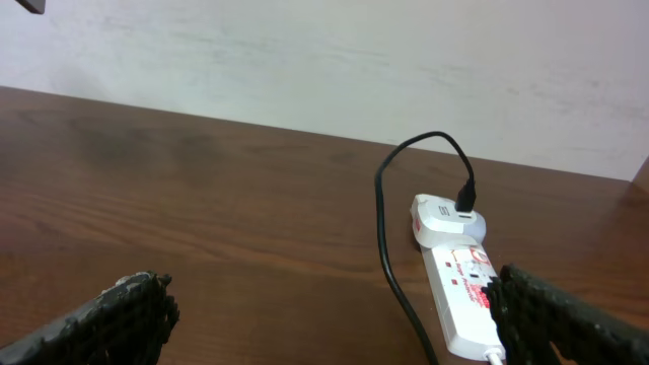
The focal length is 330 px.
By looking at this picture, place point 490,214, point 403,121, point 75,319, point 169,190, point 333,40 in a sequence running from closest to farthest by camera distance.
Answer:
point 75,319 → point 169,190 → point 490,214 → point 333,40 → point 403,121

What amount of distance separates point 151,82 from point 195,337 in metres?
0.50

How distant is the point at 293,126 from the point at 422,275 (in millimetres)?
378

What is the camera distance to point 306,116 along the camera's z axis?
60.8cm

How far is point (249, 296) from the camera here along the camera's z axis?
0.29 m

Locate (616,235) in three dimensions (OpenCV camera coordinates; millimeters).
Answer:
(415, 77, 459)

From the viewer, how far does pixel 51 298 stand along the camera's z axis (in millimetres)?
268

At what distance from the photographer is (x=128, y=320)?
0.07 meters

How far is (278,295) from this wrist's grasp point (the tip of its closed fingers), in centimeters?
21.9

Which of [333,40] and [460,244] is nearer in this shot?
[460,244]

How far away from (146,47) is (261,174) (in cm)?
32.2

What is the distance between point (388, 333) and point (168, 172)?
34.7 centimetres

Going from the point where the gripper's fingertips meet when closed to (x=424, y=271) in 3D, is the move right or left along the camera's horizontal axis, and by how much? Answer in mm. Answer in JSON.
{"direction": "right", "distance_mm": 109}

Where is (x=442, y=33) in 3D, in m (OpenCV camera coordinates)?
(0.195, -0.238, 0.528)

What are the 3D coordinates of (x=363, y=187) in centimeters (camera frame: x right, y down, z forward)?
(6.1, 0.9, 48.1)

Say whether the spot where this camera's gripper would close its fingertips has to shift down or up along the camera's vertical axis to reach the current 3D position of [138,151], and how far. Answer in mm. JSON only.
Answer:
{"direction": "up", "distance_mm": 79}

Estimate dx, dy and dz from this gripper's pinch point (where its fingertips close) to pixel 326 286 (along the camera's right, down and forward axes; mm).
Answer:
(4, 66, 220)

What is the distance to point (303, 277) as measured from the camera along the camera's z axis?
1.055ft

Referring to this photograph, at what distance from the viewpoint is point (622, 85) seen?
0.56 meters

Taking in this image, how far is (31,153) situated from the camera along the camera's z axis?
0.45 m

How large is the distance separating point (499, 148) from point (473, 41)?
0.21 metres

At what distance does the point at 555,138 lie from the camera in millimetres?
609

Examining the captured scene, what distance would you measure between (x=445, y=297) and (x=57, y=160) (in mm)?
510

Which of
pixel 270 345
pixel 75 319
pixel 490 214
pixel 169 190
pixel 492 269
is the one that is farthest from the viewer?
pixel 490 214

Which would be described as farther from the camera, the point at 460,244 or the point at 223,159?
the point at 223,159

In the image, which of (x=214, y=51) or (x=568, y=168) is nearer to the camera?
(x=214, y=51)

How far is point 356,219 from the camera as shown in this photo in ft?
1.35
